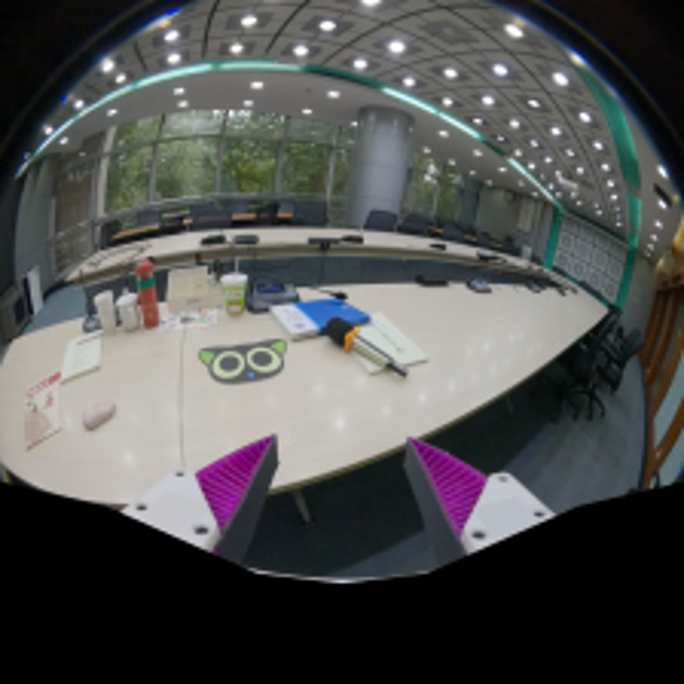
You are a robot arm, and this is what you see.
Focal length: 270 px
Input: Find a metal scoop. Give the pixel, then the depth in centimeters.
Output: Not visible.
Input: Point to any cup.
Output: <233, 294>
